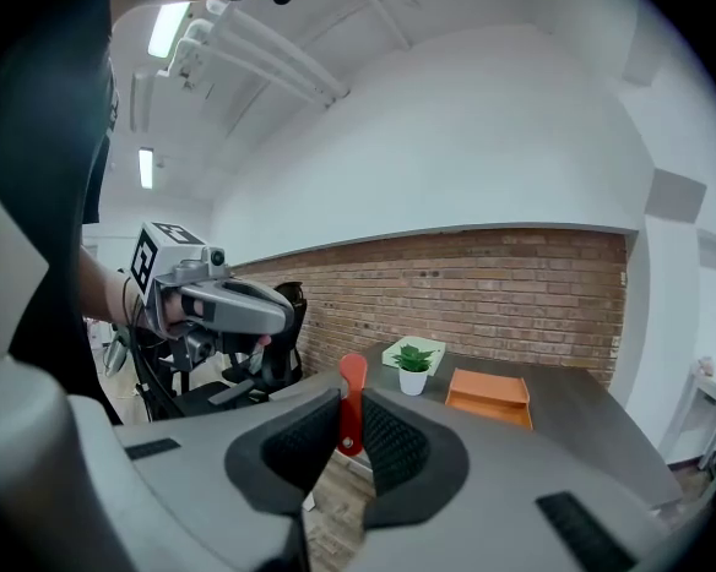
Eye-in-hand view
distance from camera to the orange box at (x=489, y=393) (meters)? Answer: 0.457 meters, roughly.
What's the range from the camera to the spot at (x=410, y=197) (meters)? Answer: Maybe 0.983 meters.
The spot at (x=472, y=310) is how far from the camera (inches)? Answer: About 36.4 inches.
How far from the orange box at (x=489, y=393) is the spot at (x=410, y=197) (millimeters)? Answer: Best guess: 984 millimeters.
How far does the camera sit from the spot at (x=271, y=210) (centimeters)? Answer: About 182.6 centimeters from the camera.
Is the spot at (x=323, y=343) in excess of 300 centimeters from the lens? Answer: nope
